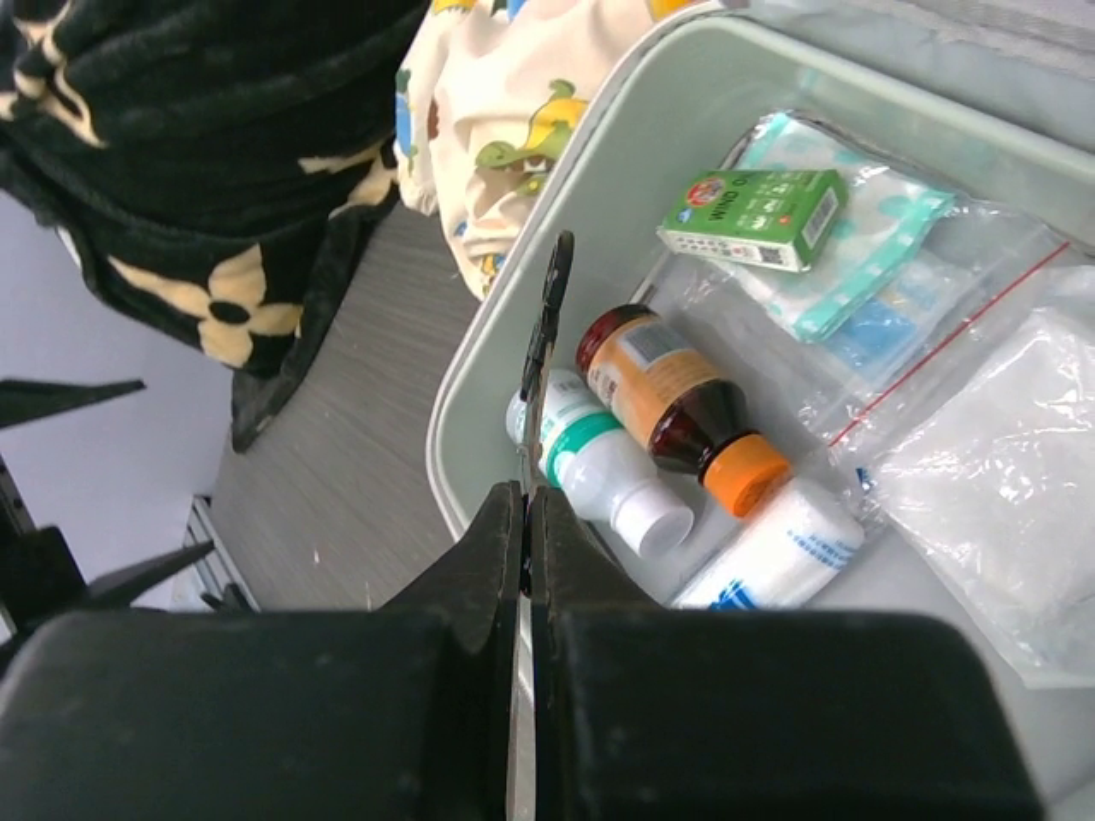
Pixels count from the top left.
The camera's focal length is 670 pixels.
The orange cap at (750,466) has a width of 26 mm.
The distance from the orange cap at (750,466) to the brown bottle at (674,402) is 37 mm.
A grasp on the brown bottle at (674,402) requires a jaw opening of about 39 mm.
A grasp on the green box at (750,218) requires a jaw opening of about 35 mm.
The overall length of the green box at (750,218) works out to 63 mm.
